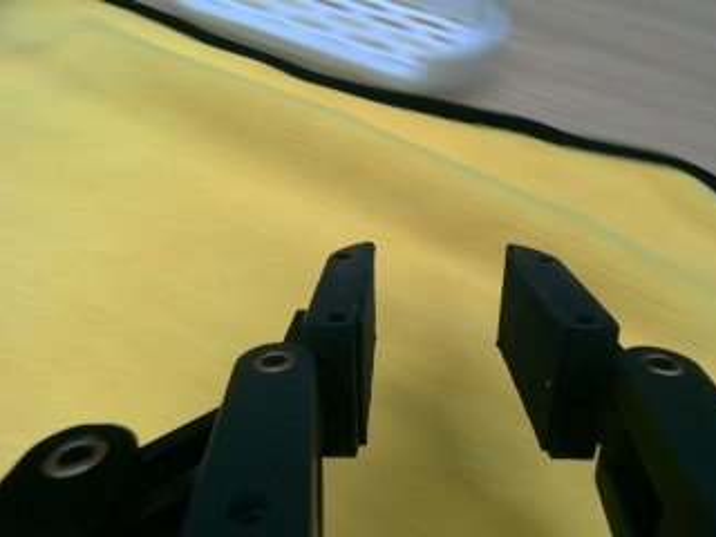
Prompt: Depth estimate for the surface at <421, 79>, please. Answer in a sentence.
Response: That's 19.4cm.

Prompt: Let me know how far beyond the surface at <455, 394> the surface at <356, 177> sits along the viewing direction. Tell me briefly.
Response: About 4.8cm further away.

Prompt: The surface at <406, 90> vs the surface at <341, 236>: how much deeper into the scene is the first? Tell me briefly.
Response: 3.2cm, approximately.

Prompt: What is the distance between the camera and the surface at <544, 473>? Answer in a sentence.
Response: The surface at <544, 473> sits about 12.2cm away.

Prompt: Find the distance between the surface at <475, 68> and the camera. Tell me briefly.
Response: Around 20.0cm.

